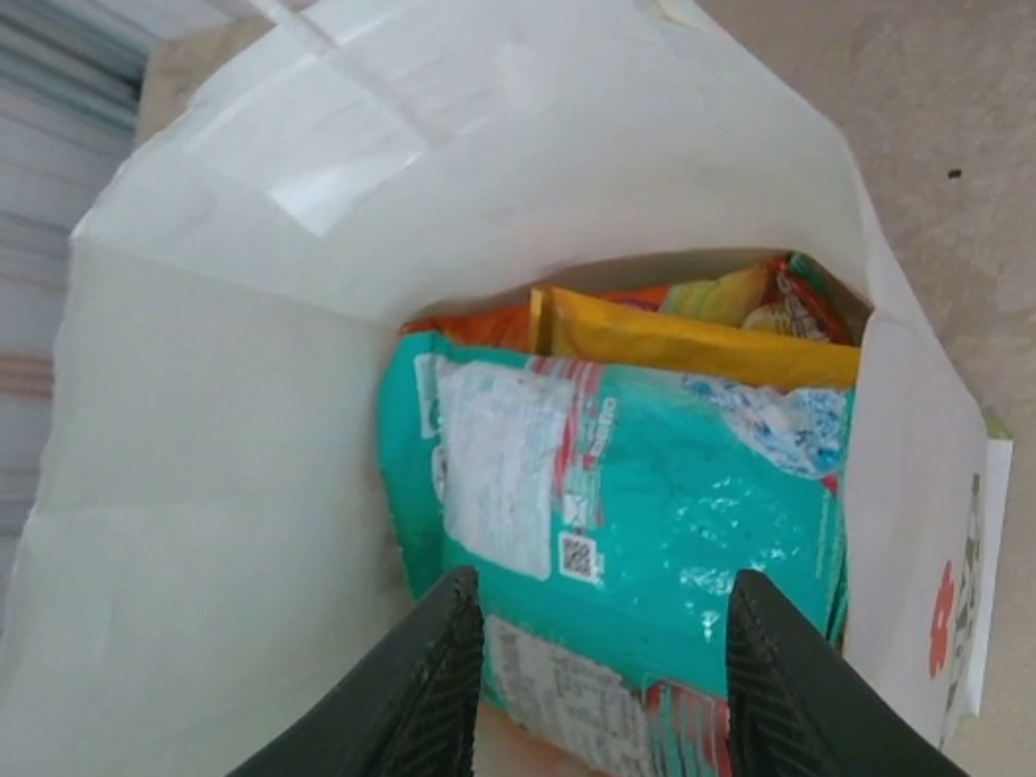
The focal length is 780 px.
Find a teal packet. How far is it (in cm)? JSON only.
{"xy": [607, 495], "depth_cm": 20.1}
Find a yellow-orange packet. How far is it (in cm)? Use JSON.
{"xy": [571, 324], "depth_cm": 24.3}
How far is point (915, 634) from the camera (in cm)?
15.7
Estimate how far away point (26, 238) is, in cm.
59.3
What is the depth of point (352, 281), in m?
0.225
